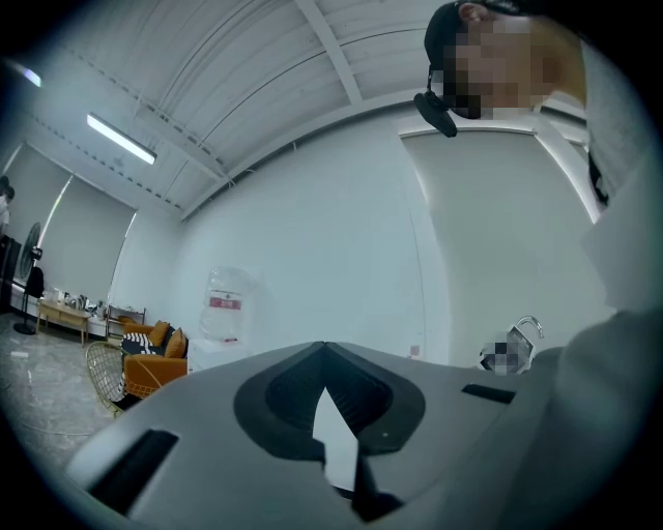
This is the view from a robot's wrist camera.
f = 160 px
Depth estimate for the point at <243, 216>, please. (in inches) 55.8in
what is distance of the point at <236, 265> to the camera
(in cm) 120.1cm
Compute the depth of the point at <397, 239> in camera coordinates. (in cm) 71.5cm
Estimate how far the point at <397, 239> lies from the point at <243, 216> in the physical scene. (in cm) 142.5cm
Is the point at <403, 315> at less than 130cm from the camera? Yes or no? yes
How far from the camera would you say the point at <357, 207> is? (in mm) 872mm
